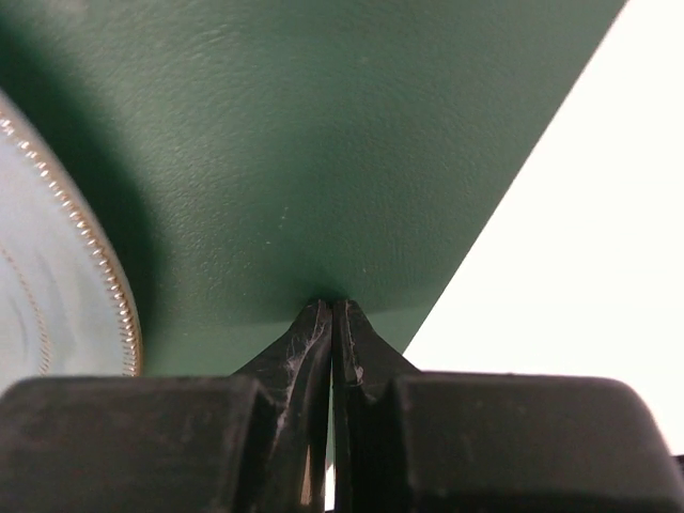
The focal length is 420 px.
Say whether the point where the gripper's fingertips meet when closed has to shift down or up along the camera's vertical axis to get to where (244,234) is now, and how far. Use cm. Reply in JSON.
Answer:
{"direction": "up", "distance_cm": 2.4}

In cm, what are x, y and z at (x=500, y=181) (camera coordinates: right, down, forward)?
(4.8, -2.1, 12.4)

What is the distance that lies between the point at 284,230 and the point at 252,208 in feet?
0.037

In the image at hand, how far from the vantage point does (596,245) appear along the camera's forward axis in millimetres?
147

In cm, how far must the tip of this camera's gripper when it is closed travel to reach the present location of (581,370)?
12.7

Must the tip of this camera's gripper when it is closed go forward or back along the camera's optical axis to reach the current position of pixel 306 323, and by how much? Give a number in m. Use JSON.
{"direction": "back", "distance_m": 0.038}

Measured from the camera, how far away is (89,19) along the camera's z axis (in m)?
0.087

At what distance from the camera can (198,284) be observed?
0.127m

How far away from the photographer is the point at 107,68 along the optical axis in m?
0.092

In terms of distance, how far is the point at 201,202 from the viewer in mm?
110

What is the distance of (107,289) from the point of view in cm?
11.9

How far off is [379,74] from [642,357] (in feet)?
0.606

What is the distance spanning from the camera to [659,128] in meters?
0.123

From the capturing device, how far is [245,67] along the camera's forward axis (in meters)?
0.096

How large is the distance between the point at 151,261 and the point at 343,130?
0.216 ft

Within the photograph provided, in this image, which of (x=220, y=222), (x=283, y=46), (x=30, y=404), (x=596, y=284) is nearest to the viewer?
(x=30, y=404)

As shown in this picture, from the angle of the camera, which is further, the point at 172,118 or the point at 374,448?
the point at 172,118

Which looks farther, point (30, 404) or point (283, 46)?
point (283, 46)

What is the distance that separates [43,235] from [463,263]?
0.406 feet

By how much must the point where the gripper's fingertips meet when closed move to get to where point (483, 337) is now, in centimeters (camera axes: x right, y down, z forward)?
(6.0, 1.5, 1.6)

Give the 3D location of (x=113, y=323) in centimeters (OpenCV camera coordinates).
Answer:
(-6.9, 2.1, 12.7)

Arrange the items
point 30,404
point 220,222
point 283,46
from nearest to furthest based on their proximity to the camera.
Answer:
point 30,404, point 283,46, point 220,222

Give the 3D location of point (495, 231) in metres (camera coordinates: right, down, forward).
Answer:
(0.050, -0.007, 0.136)

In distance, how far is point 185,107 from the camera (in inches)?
3.83
